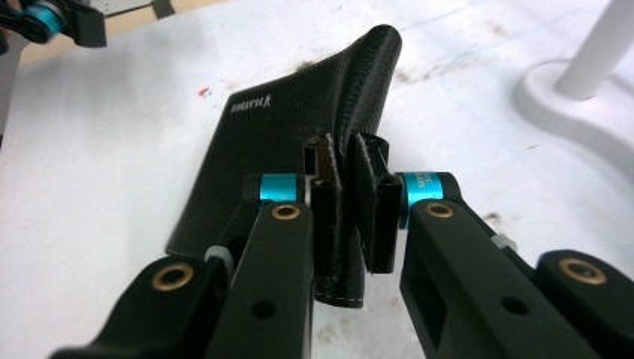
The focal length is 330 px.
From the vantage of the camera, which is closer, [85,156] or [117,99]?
[85,156]

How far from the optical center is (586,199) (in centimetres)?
16.5

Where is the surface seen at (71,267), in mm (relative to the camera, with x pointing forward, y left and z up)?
(171, 130, -46)

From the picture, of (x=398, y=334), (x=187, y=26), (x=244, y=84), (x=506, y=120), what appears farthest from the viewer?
(x=187, y=26)

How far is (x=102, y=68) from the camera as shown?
27.8 cm

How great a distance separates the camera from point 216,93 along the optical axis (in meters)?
0.244

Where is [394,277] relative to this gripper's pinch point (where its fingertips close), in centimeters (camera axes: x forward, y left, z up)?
(3.9, -2.7, -3.7)

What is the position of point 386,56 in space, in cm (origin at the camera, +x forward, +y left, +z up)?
(14.8, -3.2, 5.7)

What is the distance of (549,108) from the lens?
188mm

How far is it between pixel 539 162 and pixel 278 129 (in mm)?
146

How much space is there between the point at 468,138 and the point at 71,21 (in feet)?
0.774

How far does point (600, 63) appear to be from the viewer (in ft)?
0.569

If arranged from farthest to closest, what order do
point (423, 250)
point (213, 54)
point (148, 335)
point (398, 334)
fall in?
point (213, 54) → point (398, 334) → point (423, 250) → point (148, 335)

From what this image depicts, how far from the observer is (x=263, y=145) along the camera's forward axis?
164 millimetres

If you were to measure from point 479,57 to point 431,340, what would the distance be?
0.764ft

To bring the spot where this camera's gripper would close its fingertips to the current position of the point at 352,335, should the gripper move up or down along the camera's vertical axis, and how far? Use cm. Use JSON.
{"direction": "down", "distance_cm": 5.8}

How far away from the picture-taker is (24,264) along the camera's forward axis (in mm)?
175

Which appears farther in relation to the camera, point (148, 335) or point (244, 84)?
point (244, 84)

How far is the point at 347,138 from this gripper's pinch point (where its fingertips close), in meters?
0.029

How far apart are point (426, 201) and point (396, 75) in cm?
17.9

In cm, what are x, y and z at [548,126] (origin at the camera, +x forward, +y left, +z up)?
(19.2, -13.8, 3.2)

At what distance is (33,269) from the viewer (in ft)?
0.564

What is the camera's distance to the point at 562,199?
16.6cm

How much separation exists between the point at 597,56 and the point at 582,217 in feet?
0.288

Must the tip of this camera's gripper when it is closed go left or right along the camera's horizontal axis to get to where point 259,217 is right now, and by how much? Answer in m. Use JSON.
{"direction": "left", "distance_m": 0.022}

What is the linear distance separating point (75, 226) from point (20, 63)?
21.3 cm

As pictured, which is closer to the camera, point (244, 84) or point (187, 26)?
point (244, 84)
